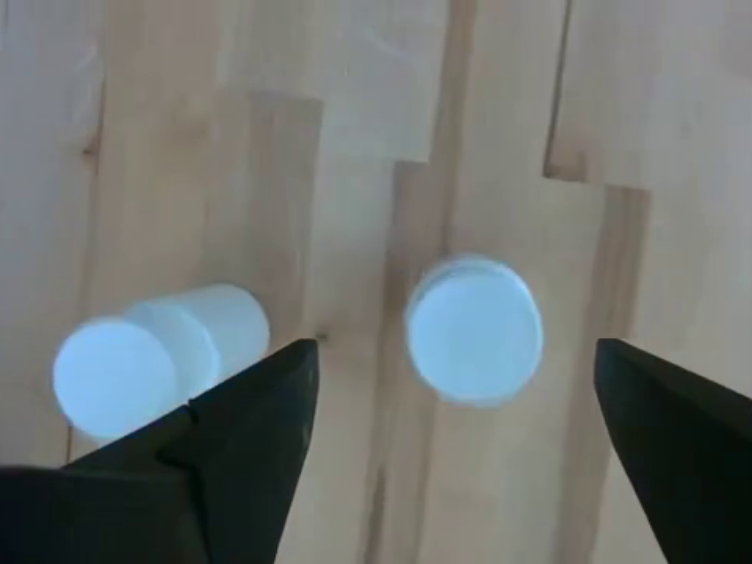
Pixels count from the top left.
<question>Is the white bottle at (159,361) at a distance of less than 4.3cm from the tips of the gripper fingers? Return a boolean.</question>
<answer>false</answer>
